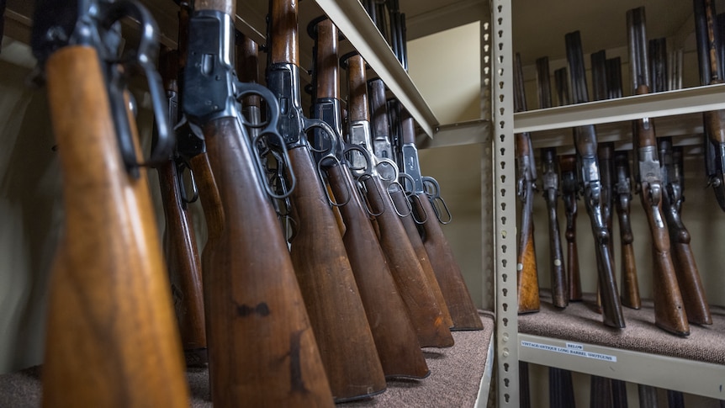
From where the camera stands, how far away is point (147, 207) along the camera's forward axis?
10.8 inches

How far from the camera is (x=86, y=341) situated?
222 millimetres

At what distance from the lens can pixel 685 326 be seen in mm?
911

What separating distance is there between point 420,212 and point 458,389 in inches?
20.3

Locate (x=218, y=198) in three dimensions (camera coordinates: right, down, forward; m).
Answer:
(-0.19, -0.01, 0.47)

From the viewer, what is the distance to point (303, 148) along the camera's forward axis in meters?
0.54

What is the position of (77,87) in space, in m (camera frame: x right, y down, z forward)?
(-0.21, -0.09, 0.25)

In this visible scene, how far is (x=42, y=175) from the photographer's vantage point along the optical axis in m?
0.59

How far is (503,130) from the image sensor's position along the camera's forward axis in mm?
995

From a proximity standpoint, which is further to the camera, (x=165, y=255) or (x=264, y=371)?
(x=165, y=255)

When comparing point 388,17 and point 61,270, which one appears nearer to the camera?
point 61,270

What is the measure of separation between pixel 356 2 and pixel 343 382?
61 centimetres

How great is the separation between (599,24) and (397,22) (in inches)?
34.4

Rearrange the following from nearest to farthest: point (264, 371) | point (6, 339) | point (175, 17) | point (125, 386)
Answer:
point (125, 386) < point (264, 371) < point (6, 339) < point (175, 17)

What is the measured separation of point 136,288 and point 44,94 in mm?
596

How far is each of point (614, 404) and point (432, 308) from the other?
1.07 meters

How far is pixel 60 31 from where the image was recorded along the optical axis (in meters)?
0.30

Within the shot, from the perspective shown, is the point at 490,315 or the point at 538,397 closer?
the point at 490,315

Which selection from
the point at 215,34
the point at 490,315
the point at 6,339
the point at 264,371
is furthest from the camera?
the point at 490,315

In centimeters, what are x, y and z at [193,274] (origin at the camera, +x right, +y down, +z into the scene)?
(-28, 12, 57)

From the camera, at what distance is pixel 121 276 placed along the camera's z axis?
231 mm

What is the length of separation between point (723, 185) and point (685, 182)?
368 mm

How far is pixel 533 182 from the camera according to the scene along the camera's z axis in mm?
1339
